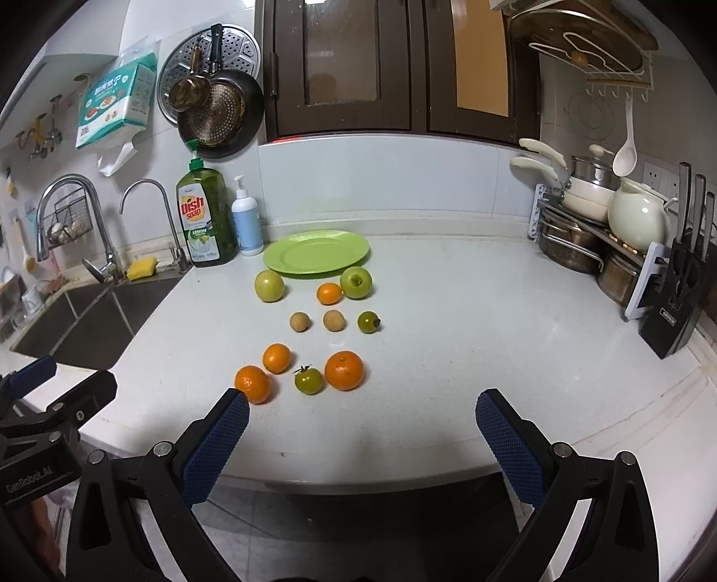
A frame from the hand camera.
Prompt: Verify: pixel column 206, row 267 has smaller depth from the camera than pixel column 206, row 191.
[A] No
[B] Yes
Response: A

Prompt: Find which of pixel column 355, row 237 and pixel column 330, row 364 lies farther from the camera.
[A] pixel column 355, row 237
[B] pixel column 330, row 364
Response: A

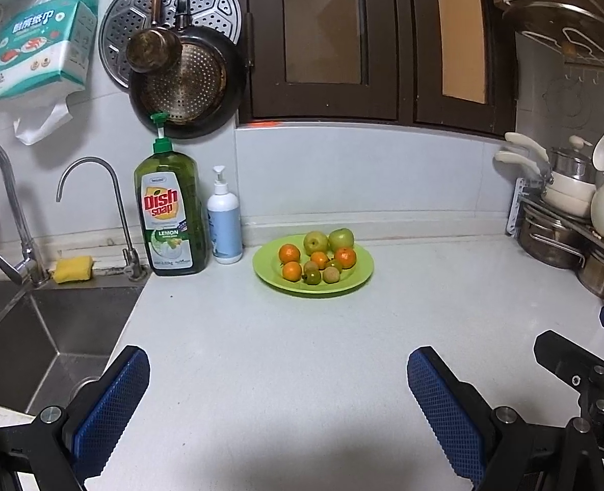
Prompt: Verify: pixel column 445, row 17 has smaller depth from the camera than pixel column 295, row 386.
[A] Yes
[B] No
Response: B

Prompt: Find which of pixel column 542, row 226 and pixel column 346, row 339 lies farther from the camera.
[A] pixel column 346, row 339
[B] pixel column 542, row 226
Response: B

